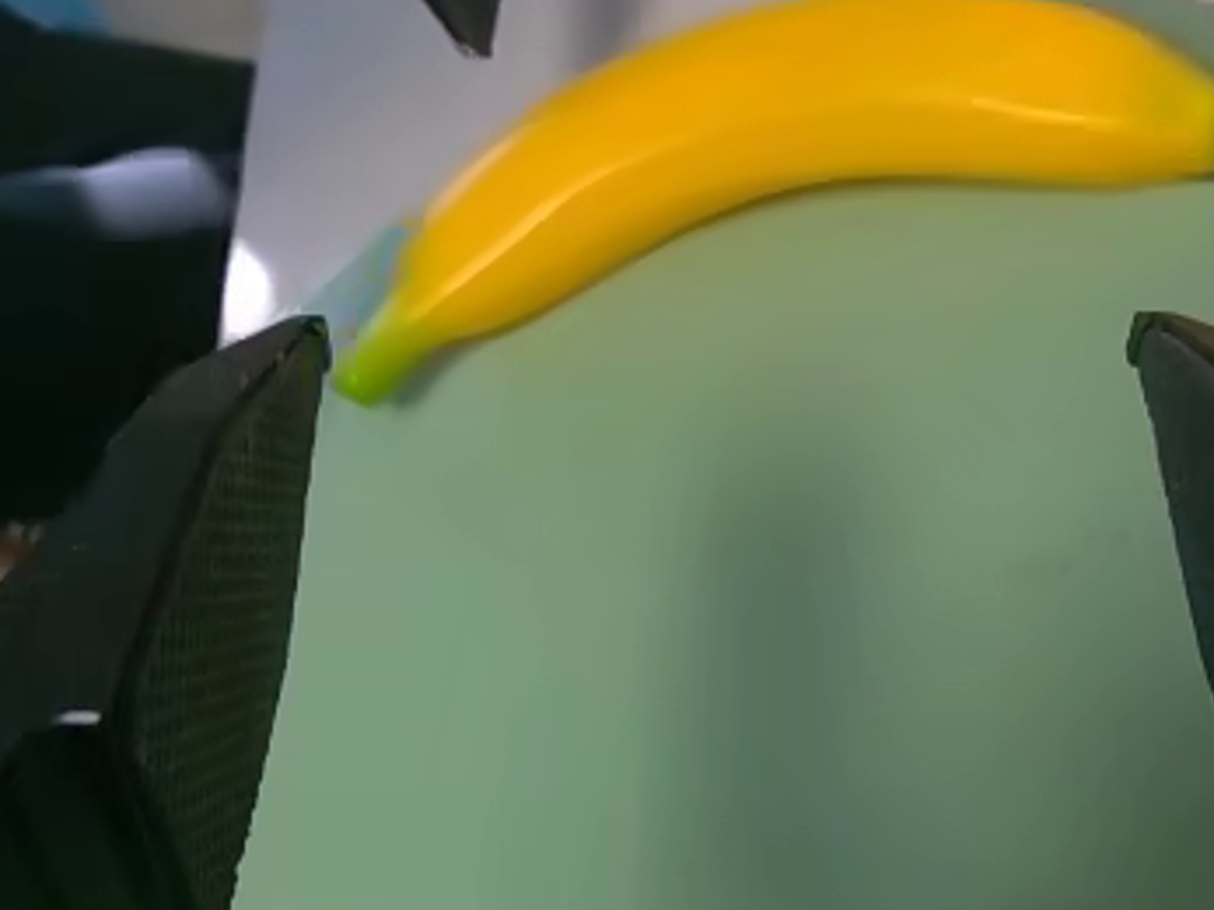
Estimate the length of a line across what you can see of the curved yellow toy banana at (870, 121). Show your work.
Actual size ≈ 14.3 cm
Edge pixels: (406, 249), (1155, 43)
Size in pixels = √((1155 − 406)² + (249 − 43)²) = 777 px
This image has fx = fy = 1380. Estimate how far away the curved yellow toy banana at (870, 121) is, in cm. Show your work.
Depth = focal length × actual size / size in pixels = 1380 × 14.3 / 777 = 25.4 cm
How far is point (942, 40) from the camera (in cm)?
24.0
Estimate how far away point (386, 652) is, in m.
0.23
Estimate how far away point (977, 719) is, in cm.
17.6
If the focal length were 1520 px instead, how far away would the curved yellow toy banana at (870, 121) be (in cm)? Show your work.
Depth = focal length × actual size / size in pixels = 1520 × 14.3 / 777 = 28.0 cm
